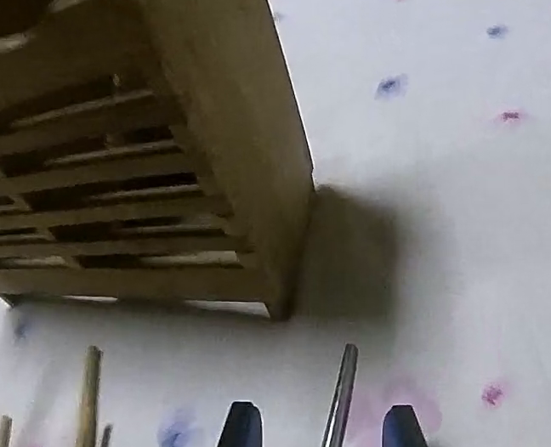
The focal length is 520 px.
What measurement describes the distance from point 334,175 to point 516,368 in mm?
107

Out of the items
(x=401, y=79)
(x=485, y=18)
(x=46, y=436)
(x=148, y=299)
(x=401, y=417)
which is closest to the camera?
(x=401, y=417)

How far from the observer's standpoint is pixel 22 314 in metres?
0.212

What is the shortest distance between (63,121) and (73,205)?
0.117ft

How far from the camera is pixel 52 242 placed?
6.77 inches

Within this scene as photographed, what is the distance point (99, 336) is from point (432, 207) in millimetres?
133

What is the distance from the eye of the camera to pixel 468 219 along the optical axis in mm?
175

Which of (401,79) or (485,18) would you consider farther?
(485,18)

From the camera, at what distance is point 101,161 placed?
0.134m

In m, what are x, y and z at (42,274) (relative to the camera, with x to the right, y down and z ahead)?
(-0.092, 0.018, 0.191)

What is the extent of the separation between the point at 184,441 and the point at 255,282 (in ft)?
0.179

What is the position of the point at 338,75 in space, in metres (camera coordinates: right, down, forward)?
(0.031, -0.076, 0.260)

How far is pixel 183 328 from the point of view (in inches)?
7.11

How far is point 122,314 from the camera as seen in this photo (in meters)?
0.194

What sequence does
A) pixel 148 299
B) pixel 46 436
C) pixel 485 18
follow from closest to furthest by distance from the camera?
pixel 46 436 < pixel 148 299 < pixel 485 18

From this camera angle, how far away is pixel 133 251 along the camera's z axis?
163mm

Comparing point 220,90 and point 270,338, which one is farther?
point 270,338

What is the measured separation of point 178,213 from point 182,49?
0.162ft

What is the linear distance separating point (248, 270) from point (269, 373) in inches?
1.29

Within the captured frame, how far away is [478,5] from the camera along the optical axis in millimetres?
279

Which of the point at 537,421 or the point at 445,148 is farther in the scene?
the point at 445,148

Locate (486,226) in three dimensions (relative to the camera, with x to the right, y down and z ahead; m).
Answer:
(0.072, 0.000, 0.170)

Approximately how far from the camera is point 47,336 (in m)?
0.199
